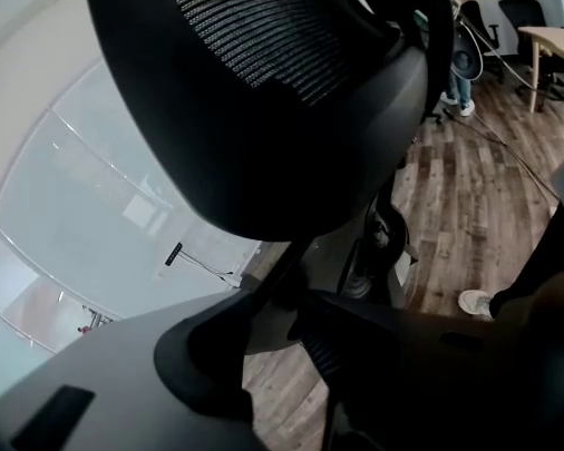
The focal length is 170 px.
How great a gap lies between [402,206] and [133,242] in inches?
84.09

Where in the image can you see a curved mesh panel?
[255, 31]

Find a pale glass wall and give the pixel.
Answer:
(77, 222)

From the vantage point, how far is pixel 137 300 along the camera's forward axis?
1113 millimetres

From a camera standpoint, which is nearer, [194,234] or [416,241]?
[416,241]

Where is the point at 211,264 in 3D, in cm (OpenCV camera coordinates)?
(-68.5, 38.6, 154.7)

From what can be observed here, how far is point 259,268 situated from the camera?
167.5 centimetres

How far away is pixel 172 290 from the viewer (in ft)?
4.194

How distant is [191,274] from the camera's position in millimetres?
1348

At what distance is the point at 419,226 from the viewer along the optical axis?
3.063 feet

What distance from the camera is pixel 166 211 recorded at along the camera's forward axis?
1259mm

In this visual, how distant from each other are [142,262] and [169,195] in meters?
0.616

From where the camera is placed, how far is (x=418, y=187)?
1.055 metres

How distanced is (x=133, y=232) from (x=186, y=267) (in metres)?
0.543

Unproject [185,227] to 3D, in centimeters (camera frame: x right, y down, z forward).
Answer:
(-85.6, 2.8, 137.1)

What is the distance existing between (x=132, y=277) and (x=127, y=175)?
2.726ft

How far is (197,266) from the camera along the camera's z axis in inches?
53.69
